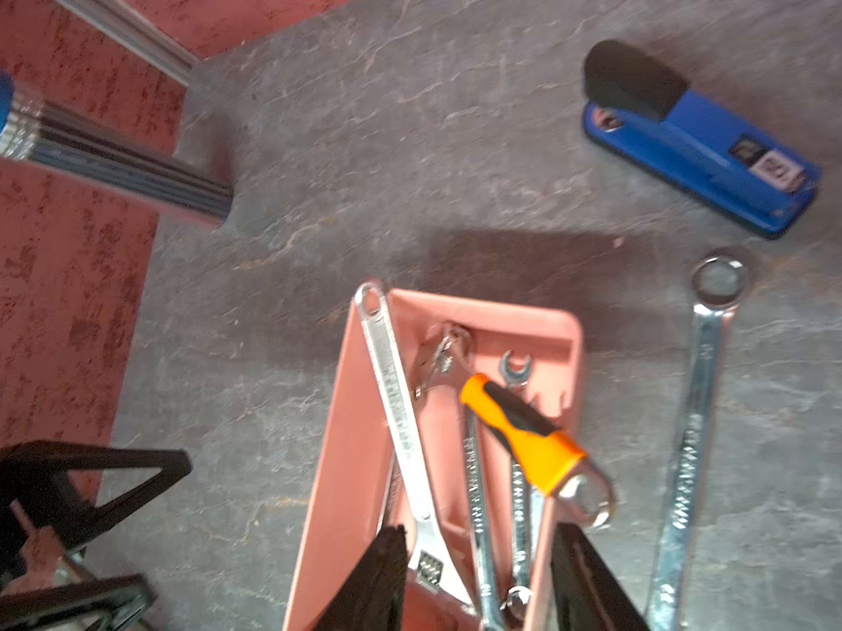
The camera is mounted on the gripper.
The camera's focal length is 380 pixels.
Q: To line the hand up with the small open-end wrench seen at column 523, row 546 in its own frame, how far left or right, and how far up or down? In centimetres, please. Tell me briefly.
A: It's 3.3 cm right and 15.4 cm down.
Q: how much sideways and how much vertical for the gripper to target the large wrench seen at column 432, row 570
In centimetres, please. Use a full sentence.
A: For the TCP to aim directly at the large wrench seen at column 432, row 570, the required in-plane correction is 3.0 cm left and 17.3 cm down.
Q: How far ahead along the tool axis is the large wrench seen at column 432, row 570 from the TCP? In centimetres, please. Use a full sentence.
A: Projected onto the approach axis, the distance from the fingertips to the large wrench seen at column 432, row 570 comes to 10.8 cm.
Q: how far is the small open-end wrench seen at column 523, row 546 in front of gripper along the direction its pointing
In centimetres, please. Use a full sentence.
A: The fingertips would draw level with the small open-end wrench seen at column 523, row 546 after a forward move of 11.1 cm.
